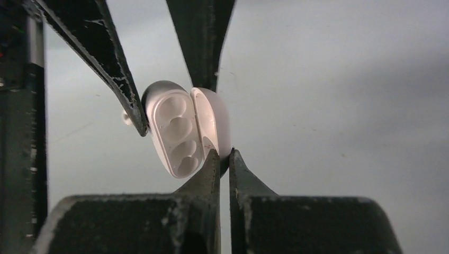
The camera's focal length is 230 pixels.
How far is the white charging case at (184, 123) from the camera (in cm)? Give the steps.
Real span ≈ 4.4 cm
Edges: (151, 136), (226, 108)
Span in the image = sqrt((226 - 151)^2 + (136 - 108)^2) = 80 px
Depth = focal length * real span / span in the image = 230 * 4.4 / 80 = 12.7 cm
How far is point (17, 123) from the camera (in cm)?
35.8
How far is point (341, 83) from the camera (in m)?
0.366
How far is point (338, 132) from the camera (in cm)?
35.4
